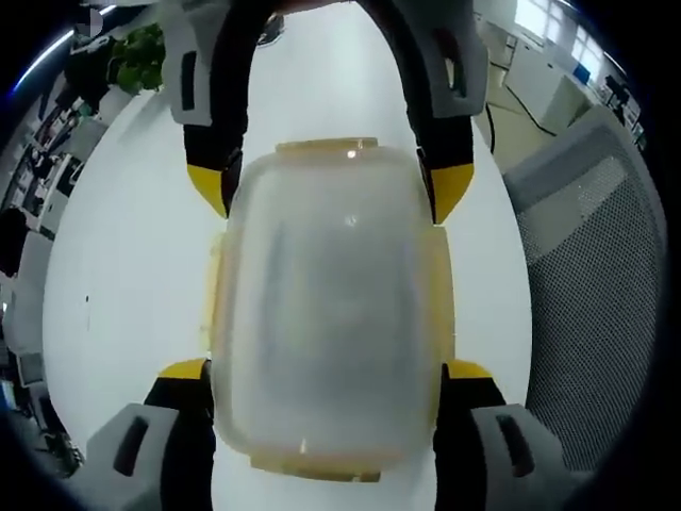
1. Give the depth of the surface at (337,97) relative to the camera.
25.5 cm
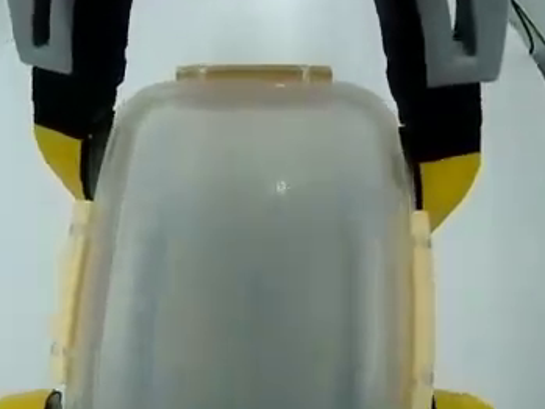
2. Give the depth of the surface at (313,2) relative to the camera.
25.7 cm
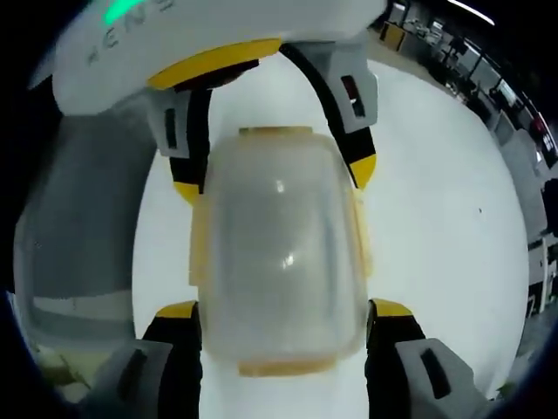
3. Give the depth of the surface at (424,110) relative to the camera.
29.6 cm
